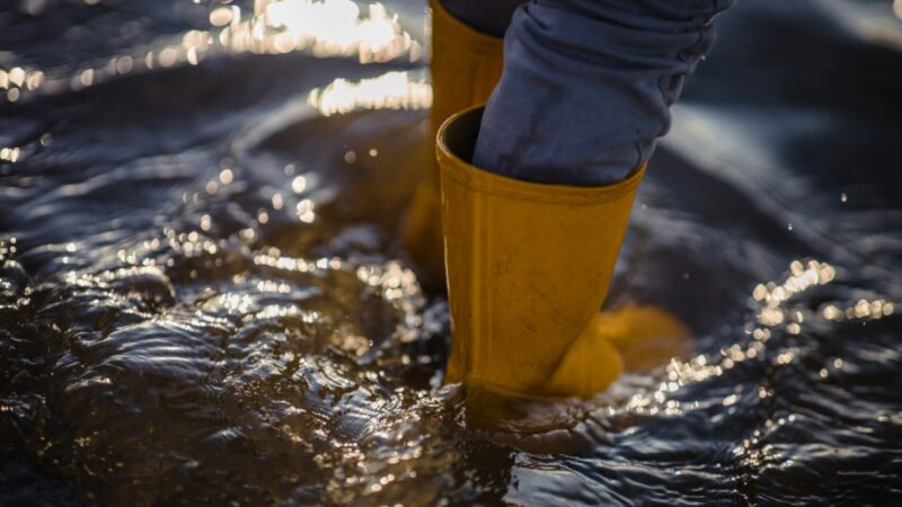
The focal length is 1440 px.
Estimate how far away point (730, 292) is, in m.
1.41
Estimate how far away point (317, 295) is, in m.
1.28
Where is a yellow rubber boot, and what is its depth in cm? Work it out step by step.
Position in the image: (527, 274)
Edges: (479, 107), (558, 396)
Apparent span = √((558 - 479)² + (396 - 107)²) = 300 px
Real span ≈ 23.0 cm
Depth = focal length · real span / apparent span = 1440 · 23.0 / 300 = 110.4 cm
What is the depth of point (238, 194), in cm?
143.3
